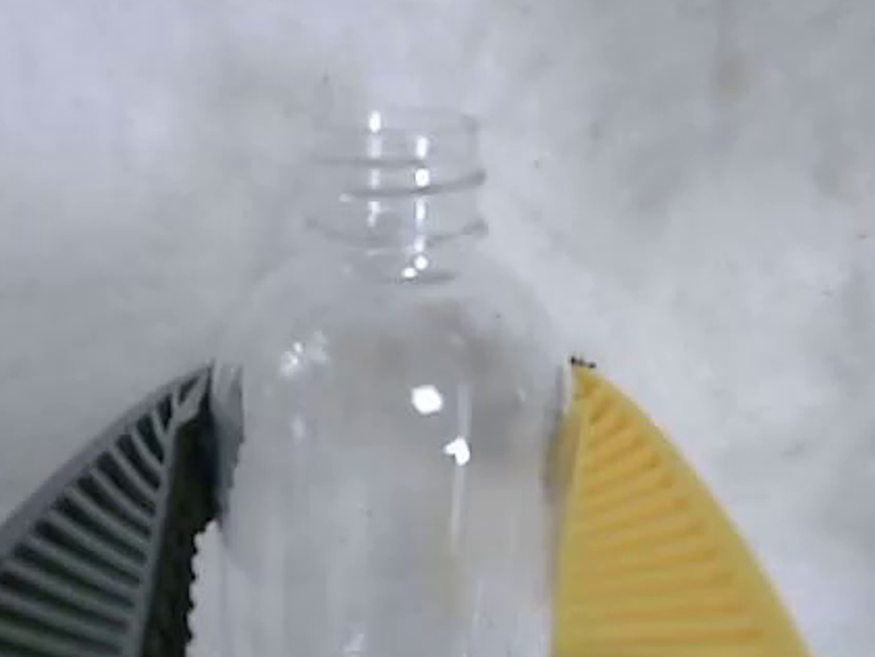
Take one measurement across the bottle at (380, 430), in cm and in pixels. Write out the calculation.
True span ≈ 4.8 cm
Opposite edges: (219, 430), (551, 430)
Apparent span = 551 − 219 = 332 px
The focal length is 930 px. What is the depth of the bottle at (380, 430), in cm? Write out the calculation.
Distance from the camera = focal length × true span / apparent span = 930 × 4.8 / 332 = 13.4 cm
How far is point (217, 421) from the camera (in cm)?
13.8
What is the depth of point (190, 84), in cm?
12.5
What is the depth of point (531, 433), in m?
0.13
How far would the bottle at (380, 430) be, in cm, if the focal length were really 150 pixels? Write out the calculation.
Distance from the camera = focal length × true span / apparent span = 150 × 4.8 / 332 = 2.2 cm
